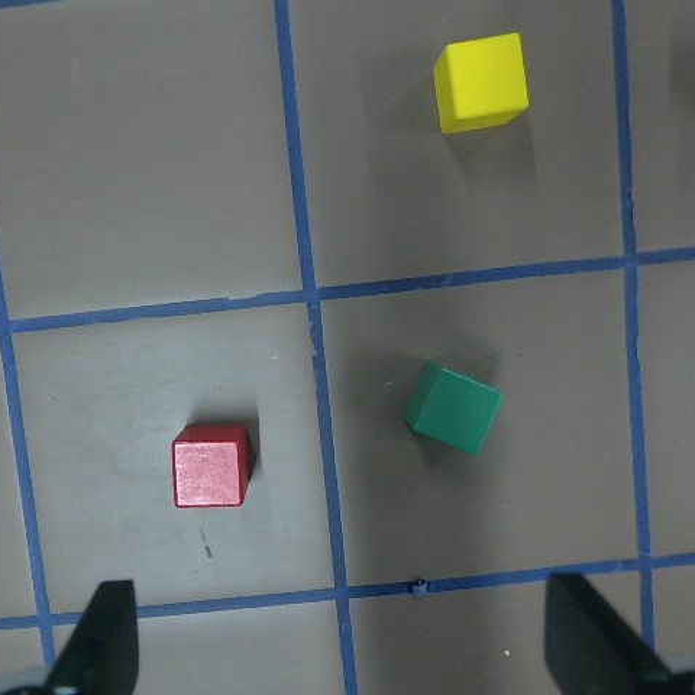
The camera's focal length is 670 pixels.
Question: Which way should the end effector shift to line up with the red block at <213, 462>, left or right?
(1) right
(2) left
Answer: 2

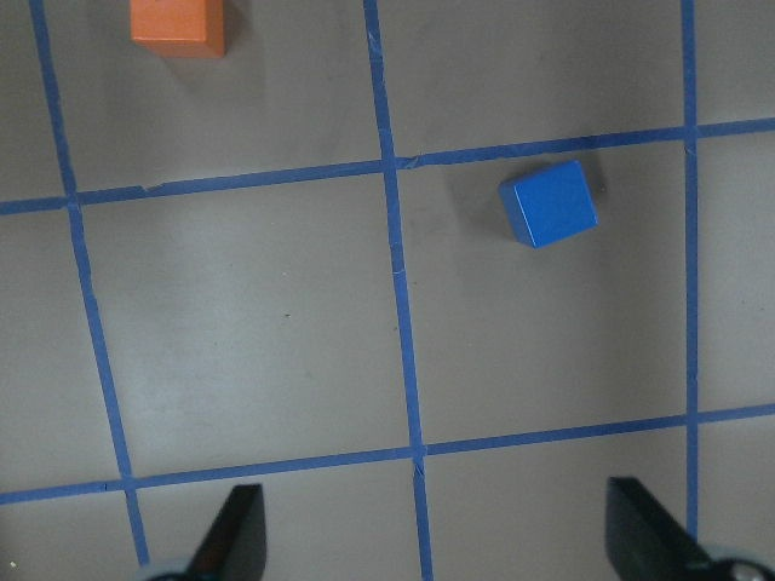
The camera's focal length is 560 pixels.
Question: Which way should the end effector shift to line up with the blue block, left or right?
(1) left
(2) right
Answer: 2

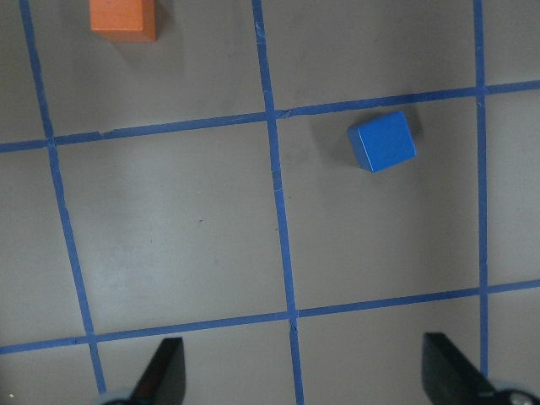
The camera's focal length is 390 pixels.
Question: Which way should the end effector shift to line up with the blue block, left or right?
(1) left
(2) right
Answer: 2

